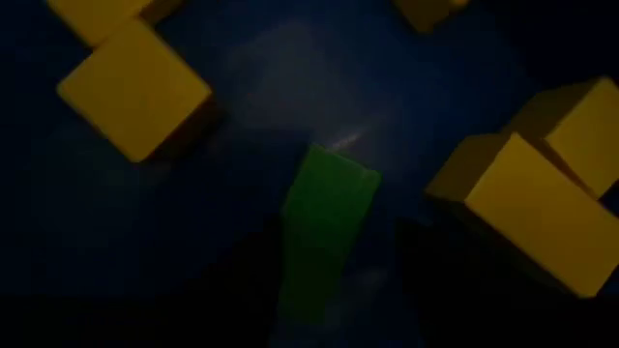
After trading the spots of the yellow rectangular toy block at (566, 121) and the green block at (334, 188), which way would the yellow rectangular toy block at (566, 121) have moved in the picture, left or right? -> Left.
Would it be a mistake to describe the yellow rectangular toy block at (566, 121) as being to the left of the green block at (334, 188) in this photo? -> Yes.
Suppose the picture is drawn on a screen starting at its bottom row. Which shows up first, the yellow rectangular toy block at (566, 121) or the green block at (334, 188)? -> The green block.
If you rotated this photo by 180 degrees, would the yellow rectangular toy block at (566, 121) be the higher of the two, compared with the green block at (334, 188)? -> No.
